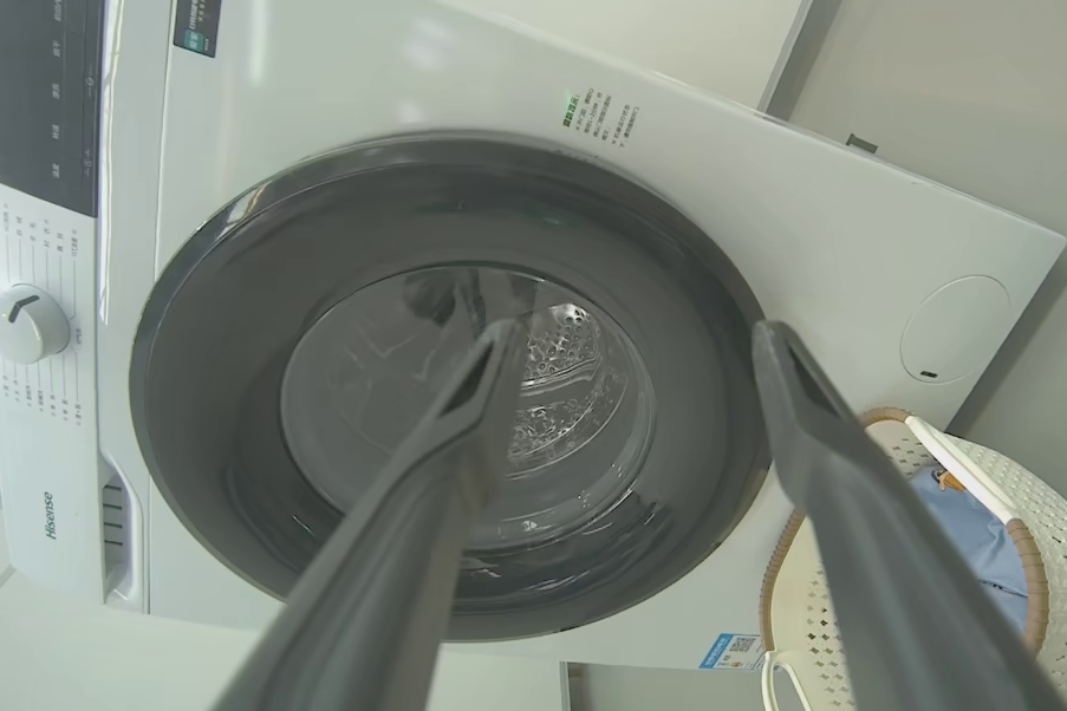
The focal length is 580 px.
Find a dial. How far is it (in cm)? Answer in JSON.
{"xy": [21, 324], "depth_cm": 37.2}
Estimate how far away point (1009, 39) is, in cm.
60.2
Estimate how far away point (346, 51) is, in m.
0.332
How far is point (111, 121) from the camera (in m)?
0.329
